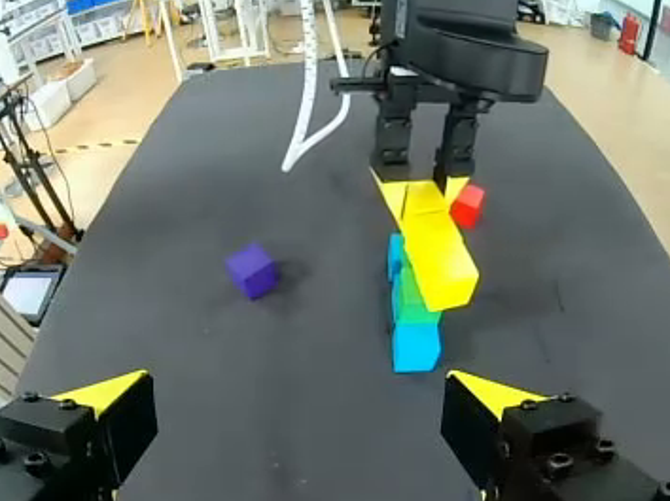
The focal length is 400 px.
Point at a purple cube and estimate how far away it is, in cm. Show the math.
Pixel: (252, 269)
Opposite edges: (239, 254), (270, 290)
Apparent size = sqrt((270 - 239)^2 + (290 - 254)^2) = 48 px
Actual size: about 4.1 cm
Distance from the camera = focal length * actual size / apparent size = 400 * 4.1 / 48 = 34.2 cm
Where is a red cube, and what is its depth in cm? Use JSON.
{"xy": [466, 208], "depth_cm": 37.3}
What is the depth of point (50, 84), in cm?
247.4
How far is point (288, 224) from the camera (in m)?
0.407
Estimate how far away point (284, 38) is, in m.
3.062
